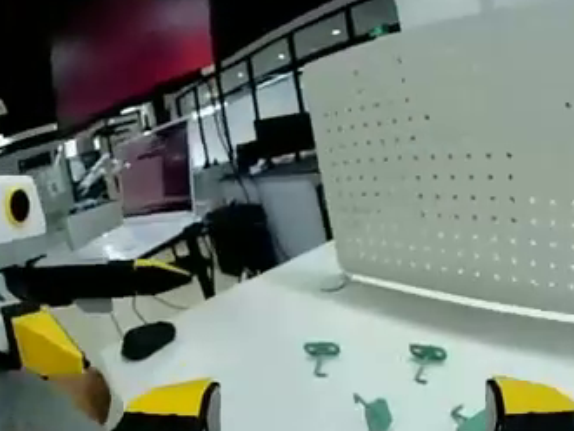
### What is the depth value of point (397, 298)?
Approximately 522 millimeters

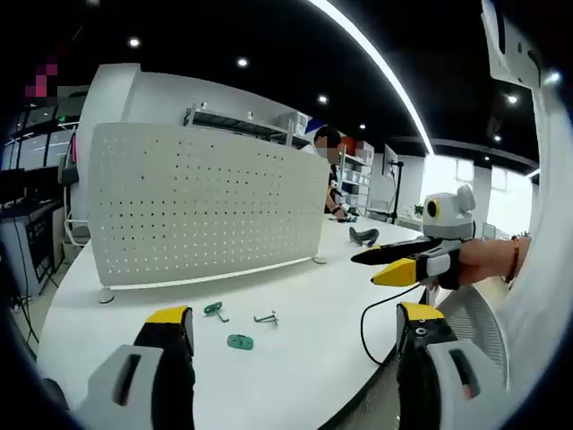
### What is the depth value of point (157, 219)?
Approximately 336 millimeters

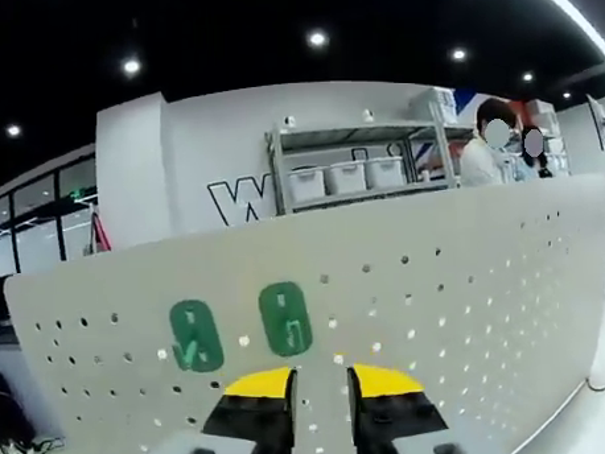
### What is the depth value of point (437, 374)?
Approximately 170 millimeters

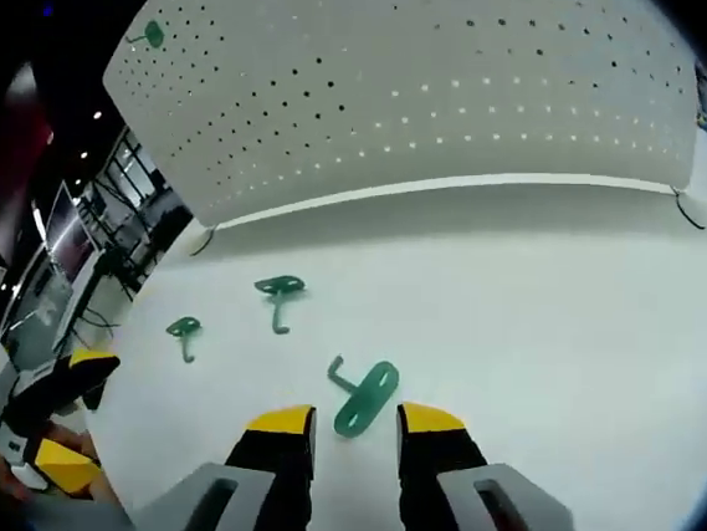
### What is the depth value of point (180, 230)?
Approximately 2085 millimeters

